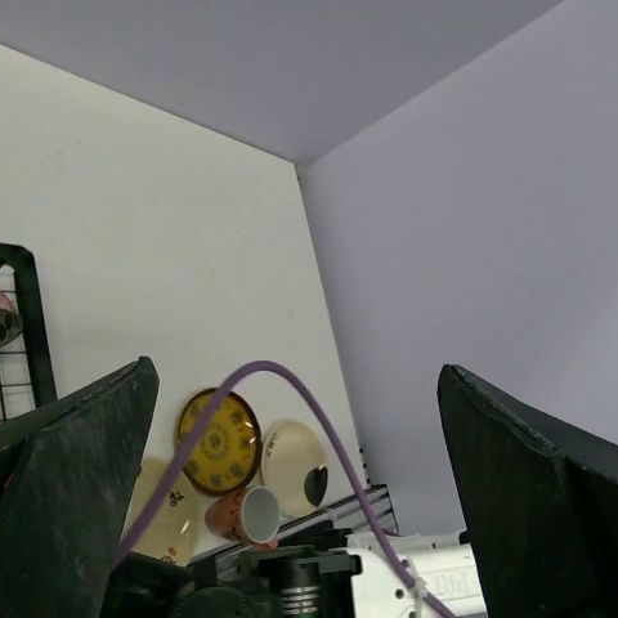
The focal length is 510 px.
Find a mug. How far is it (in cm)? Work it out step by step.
Pixel: (245, 515)
Endpoints: (205, 516), (278, 516)
Size in the image = 278 - 205 = 73 px
True size ≈ 10.0 cm
Depth = focal length * true size / size in the image = 510 * 10.0 / 73 = 69.9 cm
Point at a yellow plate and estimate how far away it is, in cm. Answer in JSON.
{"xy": [222, 466], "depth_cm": 71.6}
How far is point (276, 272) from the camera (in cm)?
95.5
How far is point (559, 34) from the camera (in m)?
0.820
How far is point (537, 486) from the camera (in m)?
0.082
